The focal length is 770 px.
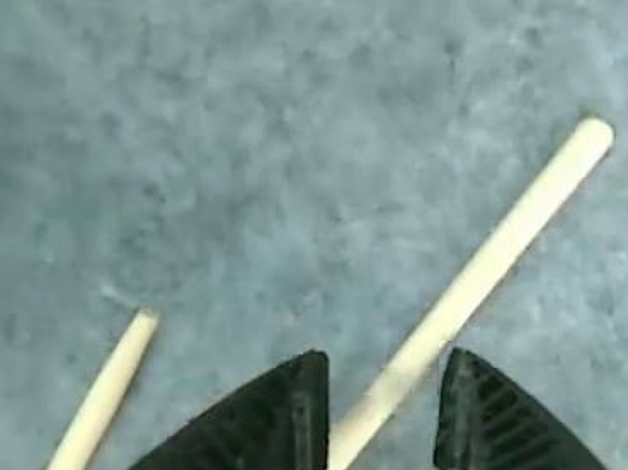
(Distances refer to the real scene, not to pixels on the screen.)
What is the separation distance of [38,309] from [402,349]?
6.4 cm

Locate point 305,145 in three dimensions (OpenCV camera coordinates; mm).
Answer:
(-1, -14, 123)

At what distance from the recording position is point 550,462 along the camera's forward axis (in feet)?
0.32

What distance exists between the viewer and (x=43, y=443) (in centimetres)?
14.6

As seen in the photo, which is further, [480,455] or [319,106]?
[319,106]

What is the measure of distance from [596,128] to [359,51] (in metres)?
0.04

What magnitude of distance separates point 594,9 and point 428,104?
28mm

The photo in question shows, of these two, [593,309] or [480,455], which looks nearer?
[480,455]

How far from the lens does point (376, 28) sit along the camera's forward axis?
0.382 ft

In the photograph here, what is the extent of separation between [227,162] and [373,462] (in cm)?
5.9

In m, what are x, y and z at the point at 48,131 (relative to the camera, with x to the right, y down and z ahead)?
(-0.043, -0.017, 0.129)

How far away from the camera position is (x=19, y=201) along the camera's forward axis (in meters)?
0.13

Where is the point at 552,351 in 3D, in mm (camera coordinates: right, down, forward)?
(40, 20, 127)

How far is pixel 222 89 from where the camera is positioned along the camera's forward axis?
12.2 cm

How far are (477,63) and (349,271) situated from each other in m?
0.04

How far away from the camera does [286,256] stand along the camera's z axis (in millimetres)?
129

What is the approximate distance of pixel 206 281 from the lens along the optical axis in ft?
0.43

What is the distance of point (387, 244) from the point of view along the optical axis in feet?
0.41

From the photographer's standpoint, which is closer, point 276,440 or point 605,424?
point 276,440

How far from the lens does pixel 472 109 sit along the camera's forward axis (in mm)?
118
